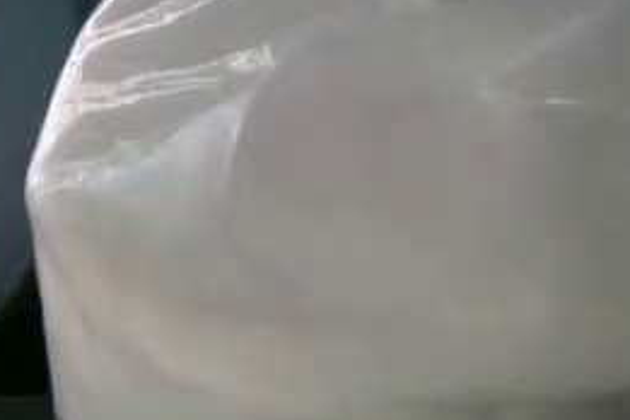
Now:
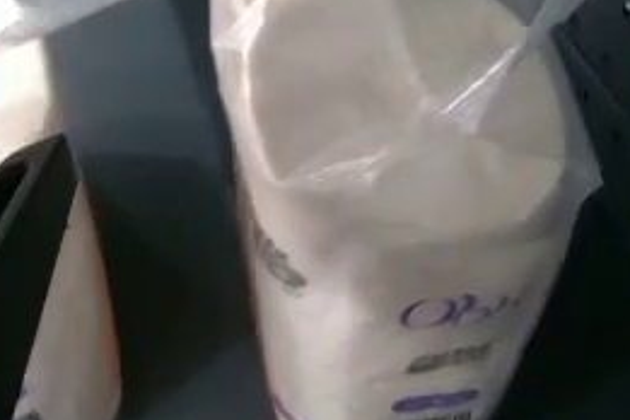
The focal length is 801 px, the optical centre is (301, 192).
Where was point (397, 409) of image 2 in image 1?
out of view
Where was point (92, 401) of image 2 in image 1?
out of view
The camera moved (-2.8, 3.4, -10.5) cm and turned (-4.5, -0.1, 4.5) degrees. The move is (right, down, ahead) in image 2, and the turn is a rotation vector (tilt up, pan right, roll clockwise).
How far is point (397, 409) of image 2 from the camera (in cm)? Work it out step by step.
In image 1: out of view, so can't triangulate
Estimated depth ≈ 22.9 cm
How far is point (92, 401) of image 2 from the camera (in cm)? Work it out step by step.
In image 1: out of view, so can't triangulate
Estimated depth ≈ 27.0 cm
